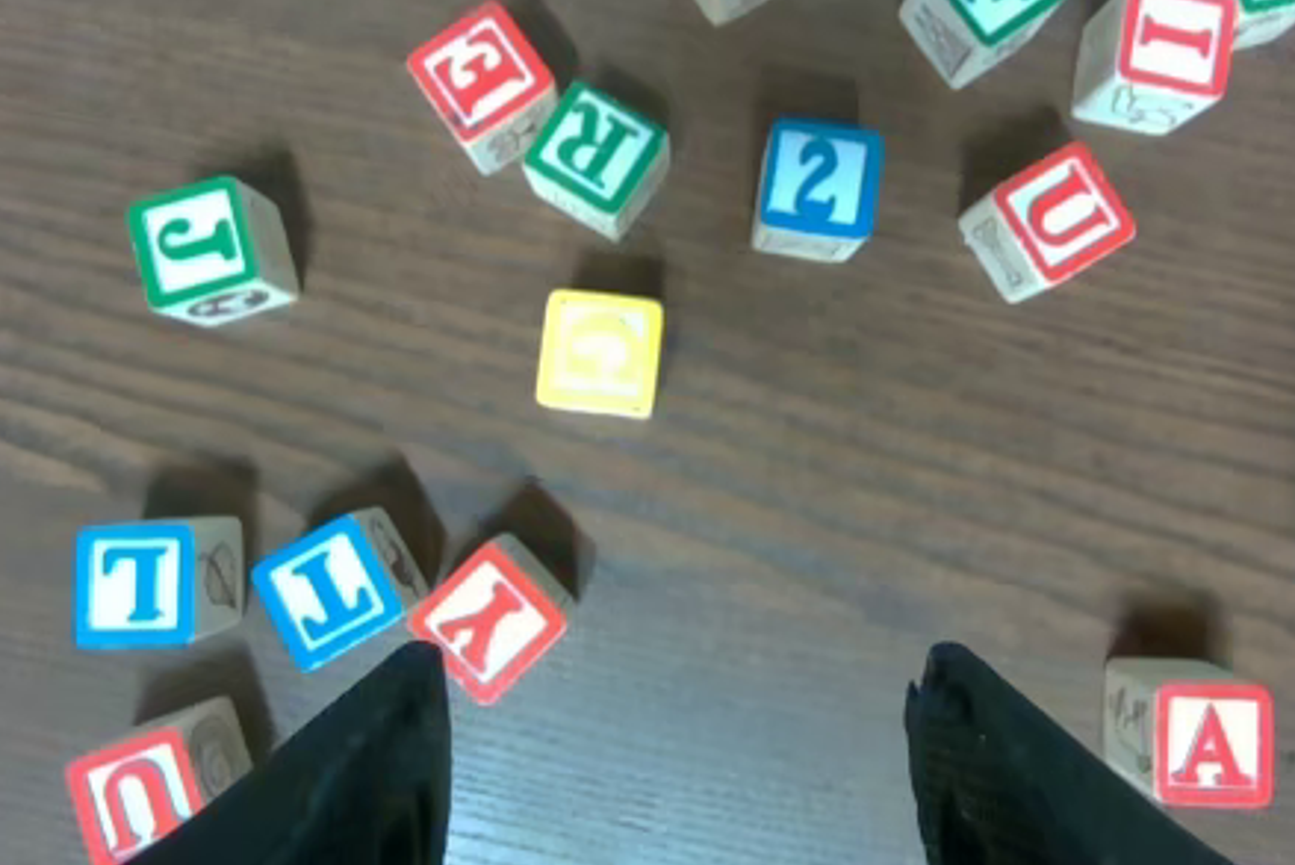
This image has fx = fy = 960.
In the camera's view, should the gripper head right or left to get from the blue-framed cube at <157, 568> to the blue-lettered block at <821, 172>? right
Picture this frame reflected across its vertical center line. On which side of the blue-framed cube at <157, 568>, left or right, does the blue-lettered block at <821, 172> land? left
